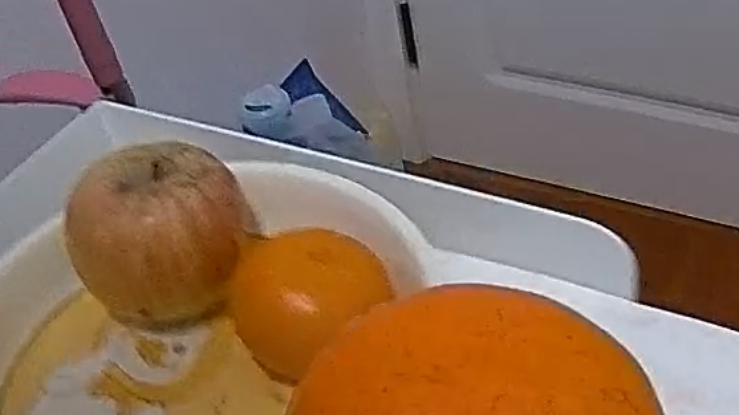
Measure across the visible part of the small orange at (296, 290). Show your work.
Physical size ≈ 5.4 cm
Edges: (240, 340), (354, 240)
Apparent size = √((354 − 240)² + (340 − 240)²) = 152 px
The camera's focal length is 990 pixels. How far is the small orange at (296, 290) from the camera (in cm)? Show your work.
Depth = focal length × physical size / apparent size = 990 × 5.4 / 152 = 35.2 cm
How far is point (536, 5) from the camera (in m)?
1.384
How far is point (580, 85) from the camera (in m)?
1.442
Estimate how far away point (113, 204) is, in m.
0.348
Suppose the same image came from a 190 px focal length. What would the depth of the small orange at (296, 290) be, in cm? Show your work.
Depth = focal length × physical size / apparent size = 190 × 5.4 / 152 = 6.8 cm
